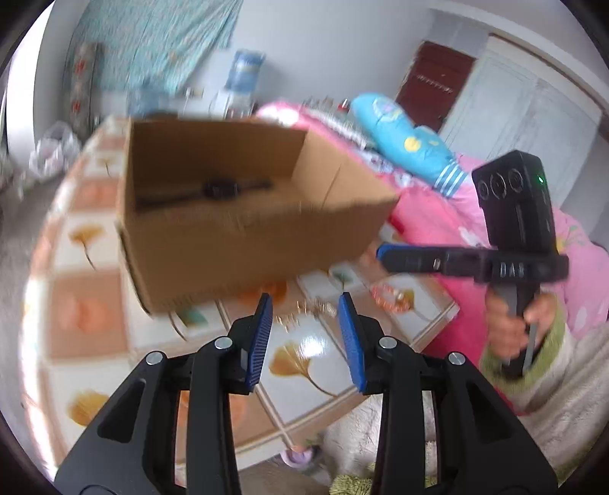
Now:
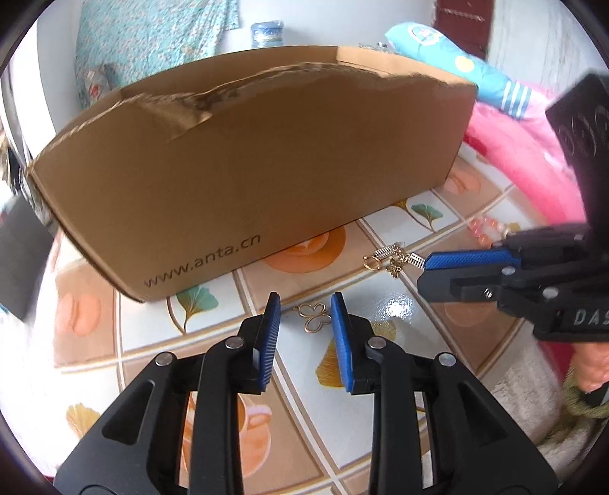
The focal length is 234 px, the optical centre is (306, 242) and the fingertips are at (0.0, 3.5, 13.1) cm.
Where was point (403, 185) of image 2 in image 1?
[328, 259]
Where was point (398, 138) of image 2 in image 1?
[331, 236]
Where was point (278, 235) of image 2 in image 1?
[248, 283]
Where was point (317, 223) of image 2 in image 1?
[271, 278]
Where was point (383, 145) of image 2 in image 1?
[321, 240]
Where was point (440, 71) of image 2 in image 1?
[376, 182]
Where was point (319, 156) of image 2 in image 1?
[285, 246]
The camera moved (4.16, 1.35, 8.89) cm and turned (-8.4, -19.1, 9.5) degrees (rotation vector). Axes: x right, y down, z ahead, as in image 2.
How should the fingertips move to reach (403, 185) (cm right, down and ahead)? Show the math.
Same point in image 1: (328, 259)
Lens distortion: too large to triangulate
Depth by eye ≈ 17.3 cm
Right of the camera ≈ 7.8 cm
Down from the camera ≈ -4.6 cm
From the fingertips = (right, down, depth) - fingertips = (7.8, -4.6, 17.3) - (0.0, 3.5, 13.1) = (7.8, -8.1, 4.2) cm
Between the fingers? no
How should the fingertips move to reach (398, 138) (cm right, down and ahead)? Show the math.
Same point in image 1: (331, 236)
Lens distortion: too large to triangulate
Depth by eye ≈ 12.9 cm
Right of the camera ≈ 5.8 cm
Down from the camera ≈ -6.6 cm
From the fingertips = (right, down, depth) - fingertips = (5.8, -6.6, 12.9) - (0.0, 3.5, 13.1) = (5.8, -10.1, -0.2) cm
Between the fingers? no
